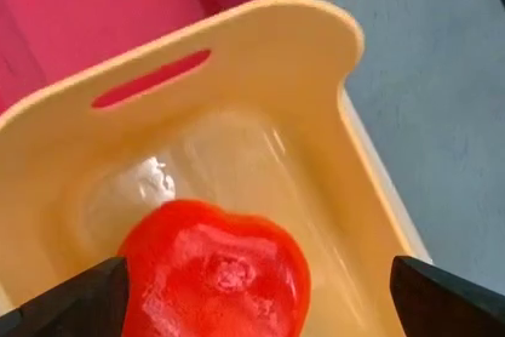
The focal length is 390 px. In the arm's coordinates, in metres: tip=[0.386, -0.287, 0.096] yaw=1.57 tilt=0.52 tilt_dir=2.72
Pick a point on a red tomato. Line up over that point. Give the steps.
Red tomato: pixel (217, 267)
Where the gripper would land: (233, 270)
Gap right in the image ≈ -0.006 m
Gap up in the image ≈ 0.002 m
Image right, in the arm's axes = (cos(yaw), sin(yaw)) = (cos(1.57), sin(1.57)) = (0.001, 1.000)
Image up, in the arm's axes = (-sin(yaw), cos(yaw)) = (-1.000, 0.001)
Move = gap right * image right + gap up * image up = -0.006 * (0.001, 1.000) + 0.002 * (-1.000, 0.001) = (-0.002, -0.006) m
New position = tip + move = (0.386, -0.287) + (-0.002, -0.006) = (0.384, -0.293) m
Distance to move = sqrt((-0.002)^2 + (-0.006)^2) = 0.006 m
Lined up before moving (within 0.02 m)? 0.006 < 0.02, so yes
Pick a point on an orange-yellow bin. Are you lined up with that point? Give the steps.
Orange-yellow bin: pixel (234, 137)
Where the gripper would land: (233, 270)
Gap right in the image ≈ 0.014 m
Gap up in the image ≈ 0.065 m
Image right, in the arm's axes = (cos(yaw), sin(yaw)) = (cos(1.57), sin(1.57)) = (0.001, 1.000)
Image up, in the arm's axes = (-sin(yaw), cos(yaw)) = (-1.000, 0.001)
Move = gap right * image right + gap up * image up = 0.014 * (0.001, 1.000) + 0.065 * (-1.000, 0.001) = (-0.065, 0.014) m
New position = tip + move = (0.386, -0.287) + (-0.065, 0.014) = (0.321, -0.273) m
Distance to move = sqrt((-0.065)^2 + 0.014^2) = 0.066 m
Lined up (within 0.02 m)? 0.066 >= 0.02, so no
